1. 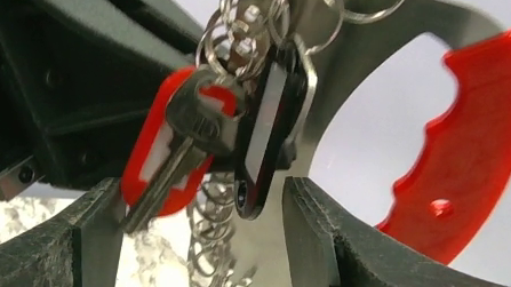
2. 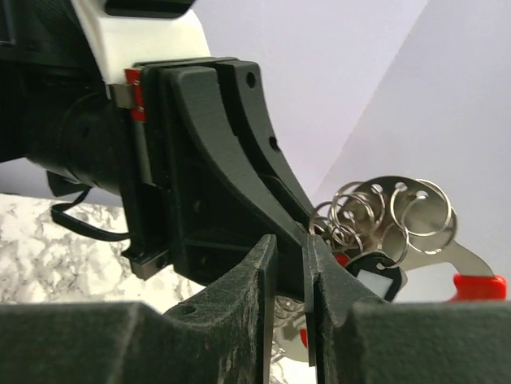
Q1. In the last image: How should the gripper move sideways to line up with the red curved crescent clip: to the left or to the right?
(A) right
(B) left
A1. (A) right

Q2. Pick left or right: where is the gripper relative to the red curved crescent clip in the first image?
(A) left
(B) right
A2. (A) left

